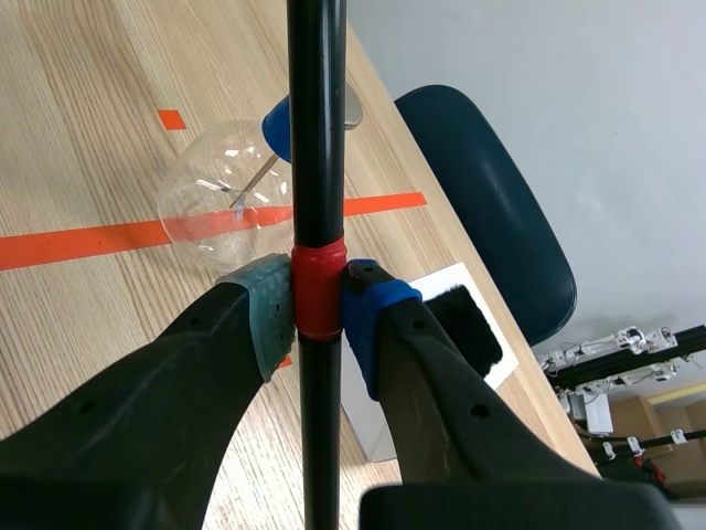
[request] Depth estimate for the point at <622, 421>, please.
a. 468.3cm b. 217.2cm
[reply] b. 217.2cm
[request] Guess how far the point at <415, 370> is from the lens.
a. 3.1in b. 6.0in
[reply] a. 3.1in
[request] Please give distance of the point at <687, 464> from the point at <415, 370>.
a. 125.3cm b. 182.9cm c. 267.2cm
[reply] c. 267.2cm
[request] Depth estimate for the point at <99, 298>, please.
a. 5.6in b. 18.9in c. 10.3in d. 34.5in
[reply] c. 10.3in
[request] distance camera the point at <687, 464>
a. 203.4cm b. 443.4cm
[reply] a. 203.4cm
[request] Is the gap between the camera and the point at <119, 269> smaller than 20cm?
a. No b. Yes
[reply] a. No
